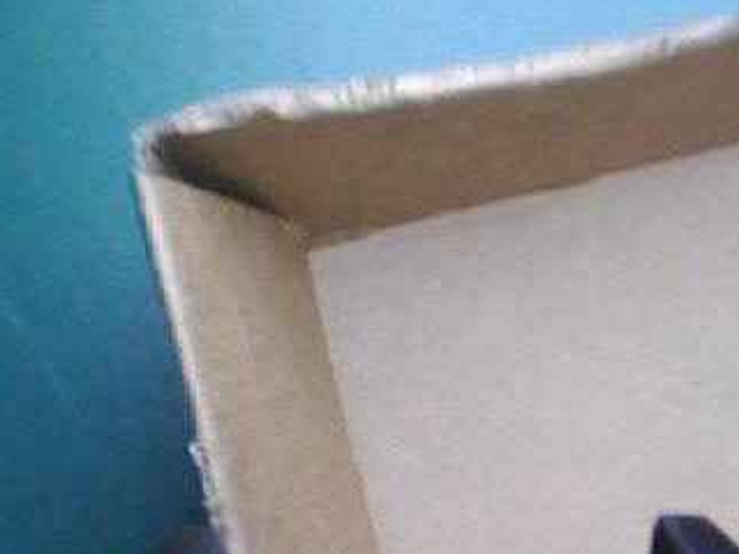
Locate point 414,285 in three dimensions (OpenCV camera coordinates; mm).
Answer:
(11, 2, 289)

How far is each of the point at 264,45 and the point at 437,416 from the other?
4.14 inches

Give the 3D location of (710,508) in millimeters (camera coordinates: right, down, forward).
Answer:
(87, 59, 286)

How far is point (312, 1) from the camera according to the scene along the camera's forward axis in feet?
0.98

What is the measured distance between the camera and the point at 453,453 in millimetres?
285

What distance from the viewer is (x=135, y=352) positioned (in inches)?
11.42

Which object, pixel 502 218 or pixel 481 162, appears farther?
pixel 502 218

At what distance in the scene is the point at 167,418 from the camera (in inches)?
11.37

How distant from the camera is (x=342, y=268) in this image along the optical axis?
28.9cm

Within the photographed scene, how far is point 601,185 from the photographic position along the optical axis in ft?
0.96

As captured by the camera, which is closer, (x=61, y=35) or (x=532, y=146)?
(x=532, y=146)

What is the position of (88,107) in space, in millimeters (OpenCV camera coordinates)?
(-71, -43, 295)

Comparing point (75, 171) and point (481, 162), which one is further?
point (75, 171)

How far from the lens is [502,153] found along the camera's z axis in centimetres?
23.1

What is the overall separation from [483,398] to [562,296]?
0.109ft

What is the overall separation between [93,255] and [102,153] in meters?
0.03

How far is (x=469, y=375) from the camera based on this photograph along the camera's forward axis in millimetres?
287

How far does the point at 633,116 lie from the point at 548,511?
0.11m

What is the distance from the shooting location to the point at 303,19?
0.30 m

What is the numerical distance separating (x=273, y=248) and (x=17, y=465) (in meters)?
0.10
